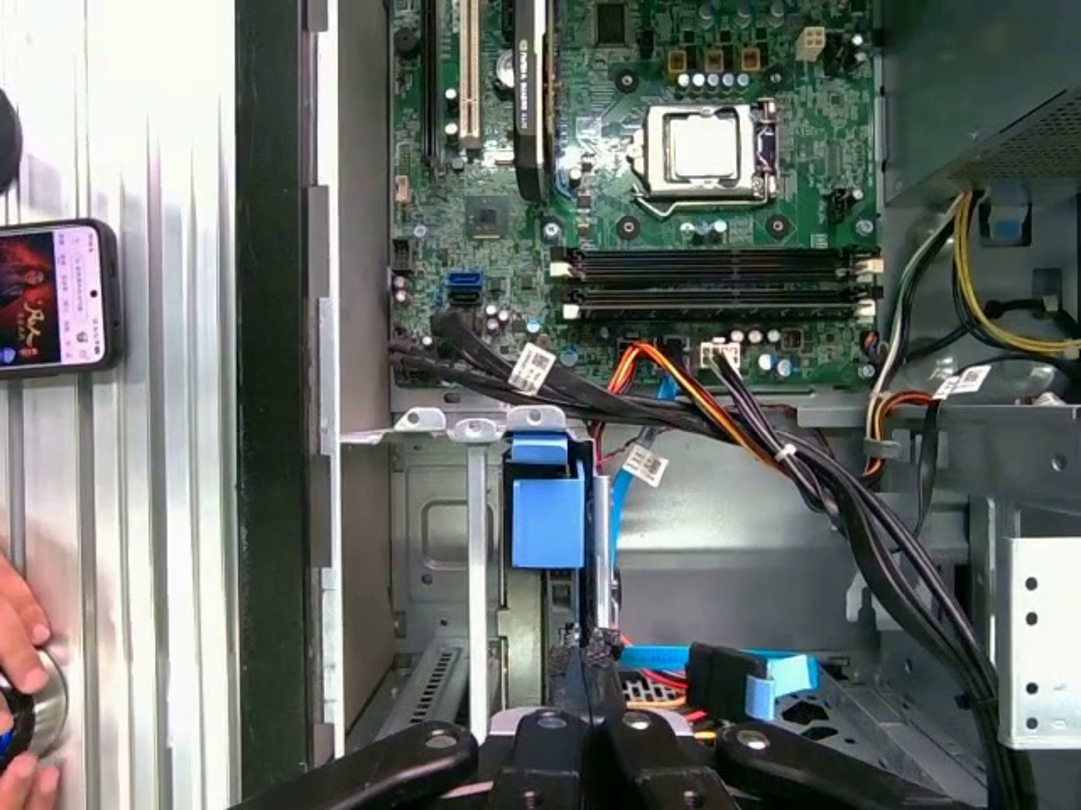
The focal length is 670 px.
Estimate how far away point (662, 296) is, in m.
0.326
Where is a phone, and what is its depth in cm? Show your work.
Position in the image: (59, 296)
Edge pixels: (54, 222), (62, 370)
Size in pixels = sqrt((62 - 54)^2 + (370 - 222)^2) = 148 px
True size ≈ 7.7 cm
Distance from the camera = focal length * true size / size in pixels = 670 * 7.7 / 148 = 34.9 cm
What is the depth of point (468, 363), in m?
0.285
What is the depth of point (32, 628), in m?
0.350
